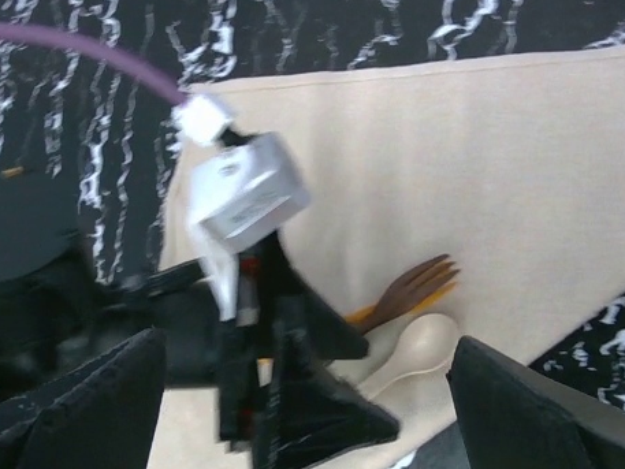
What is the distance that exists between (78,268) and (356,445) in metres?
0.170

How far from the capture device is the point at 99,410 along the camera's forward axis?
102mm

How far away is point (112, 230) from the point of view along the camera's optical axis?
1.584ft

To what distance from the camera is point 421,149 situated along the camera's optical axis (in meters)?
0.381

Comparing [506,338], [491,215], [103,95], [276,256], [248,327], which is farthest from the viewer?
[103,95]

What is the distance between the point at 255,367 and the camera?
0.825 ft

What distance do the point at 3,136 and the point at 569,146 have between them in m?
0.547

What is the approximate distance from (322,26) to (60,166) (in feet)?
0.941

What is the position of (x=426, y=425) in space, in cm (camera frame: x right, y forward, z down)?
(7.2, 33.0, 12.1)

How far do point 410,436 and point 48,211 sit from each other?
0.250m

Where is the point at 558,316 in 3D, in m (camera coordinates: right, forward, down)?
(0.149, 0.320, 0.050)

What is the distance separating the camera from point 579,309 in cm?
31.8

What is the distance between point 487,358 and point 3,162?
0.585m

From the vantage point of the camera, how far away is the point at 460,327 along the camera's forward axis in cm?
34.2

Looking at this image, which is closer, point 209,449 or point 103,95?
point 209,449

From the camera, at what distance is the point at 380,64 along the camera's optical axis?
41.2 cm

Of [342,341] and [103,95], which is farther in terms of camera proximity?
[103,95]

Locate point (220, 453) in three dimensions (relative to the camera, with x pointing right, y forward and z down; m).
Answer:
(-0.069, 0.389, 0.164)

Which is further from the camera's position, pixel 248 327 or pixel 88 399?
pixel 248 327

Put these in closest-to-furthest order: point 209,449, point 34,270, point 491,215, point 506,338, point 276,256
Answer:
point 34,270 → point 276,256 → point 506,338 → point 491,215 → point 209,449

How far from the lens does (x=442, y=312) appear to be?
13.71 inches

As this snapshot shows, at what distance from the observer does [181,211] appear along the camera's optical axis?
456 mm

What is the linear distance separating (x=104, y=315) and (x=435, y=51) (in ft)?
0.966
